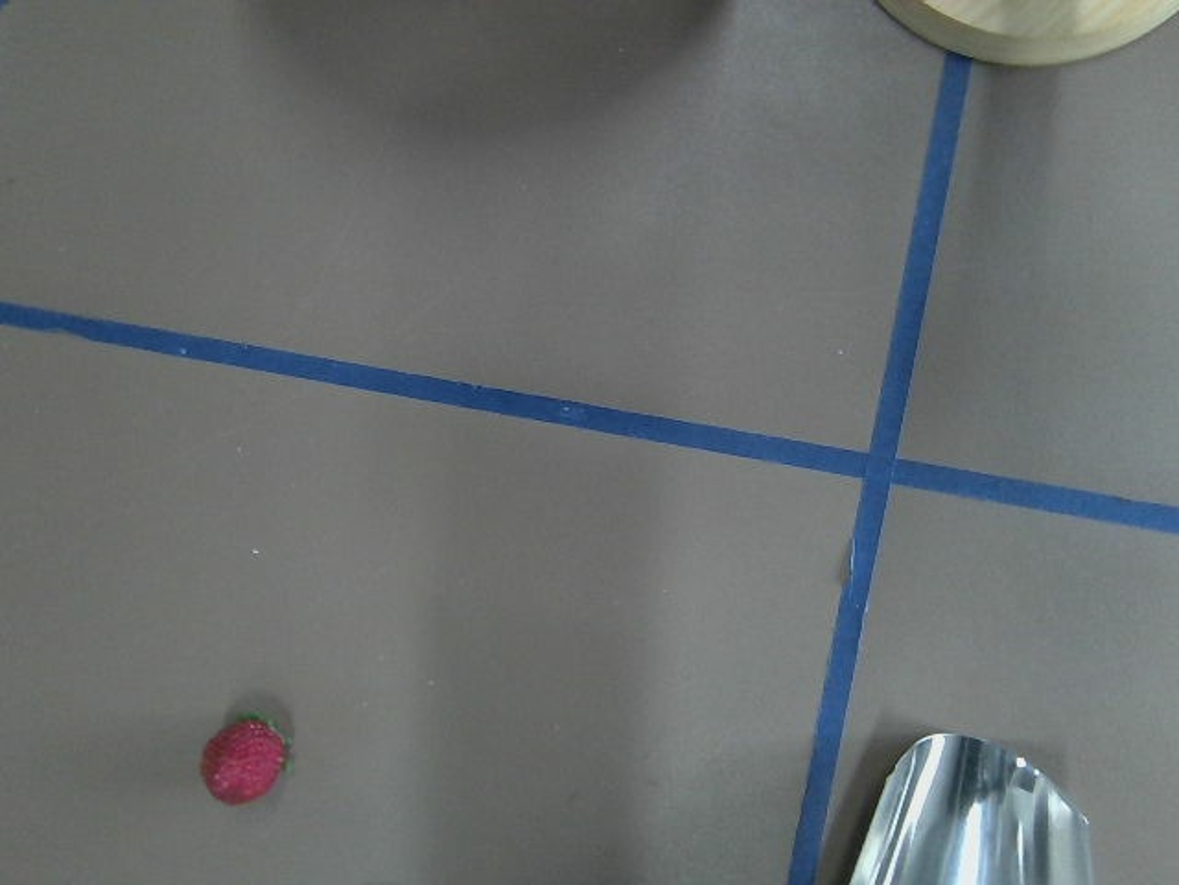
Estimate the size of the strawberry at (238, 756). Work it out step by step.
Real span ≈ 3.0 cm
Edges: (216, 734), (270, 787)
Span in pixels = √((270 - 216)² + (787 - 734)²) = 76 px
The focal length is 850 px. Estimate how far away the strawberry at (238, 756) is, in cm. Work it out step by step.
Depth = focal length × real span / span in pixels = 850 × 3.0 / 76 = 33.6 cm
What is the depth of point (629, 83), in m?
0.331
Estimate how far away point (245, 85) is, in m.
0.349
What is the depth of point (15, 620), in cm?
36.5
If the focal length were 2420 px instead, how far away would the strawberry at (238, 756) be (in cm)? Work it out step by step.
Depth = focal length × real span / span in pixels = 2420 × 3.0 / 76 = 95.5 cm
